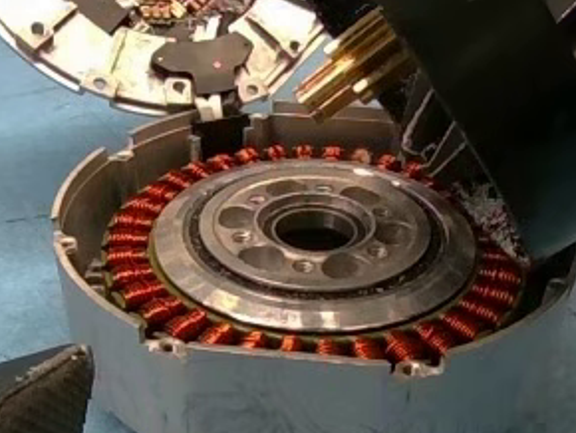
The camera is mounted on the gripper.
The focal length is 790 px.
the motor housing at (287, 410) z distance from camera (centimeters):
11.3
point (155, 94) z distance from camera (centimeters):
17.7
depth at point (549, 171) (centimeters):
10.1
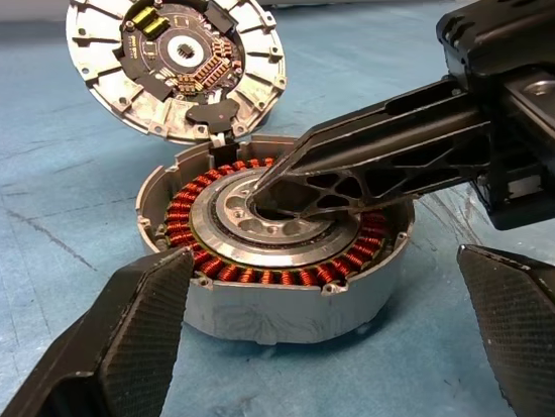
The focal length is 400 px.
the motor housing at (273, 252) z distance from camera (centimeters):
12.5
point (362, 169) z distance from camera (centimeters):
11.3
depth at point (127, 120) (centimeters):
16.3
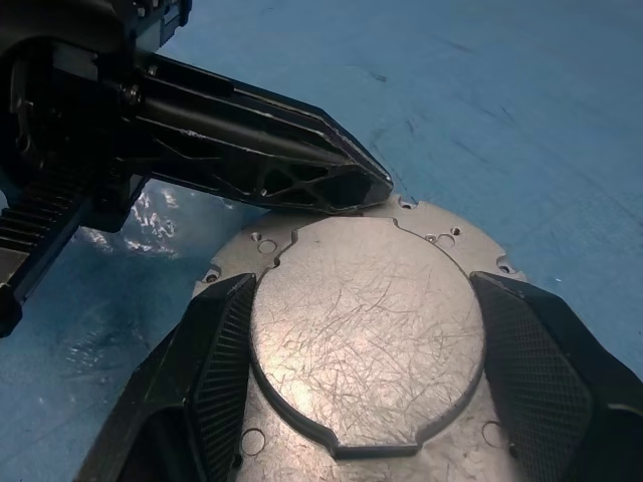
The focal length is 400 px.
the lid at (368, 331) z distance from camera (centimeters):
9.2
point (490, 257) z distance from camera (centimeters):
11.2
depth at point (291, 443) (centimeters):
8.1
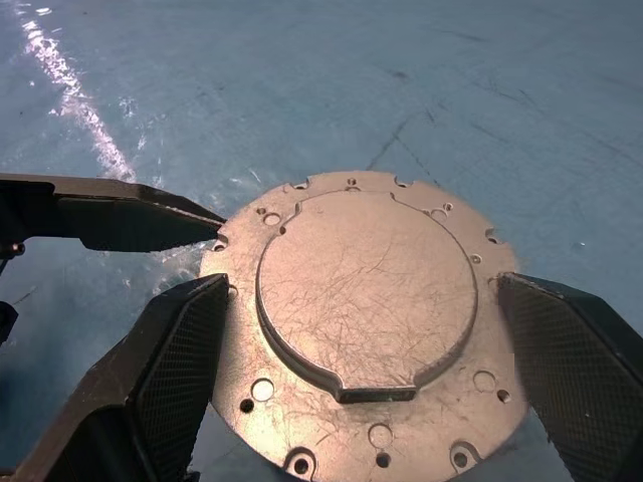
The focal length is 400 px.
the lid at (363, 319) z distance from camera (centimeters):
9.1
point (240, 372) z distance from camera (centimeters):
9.0
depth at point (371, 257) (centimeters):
10.2
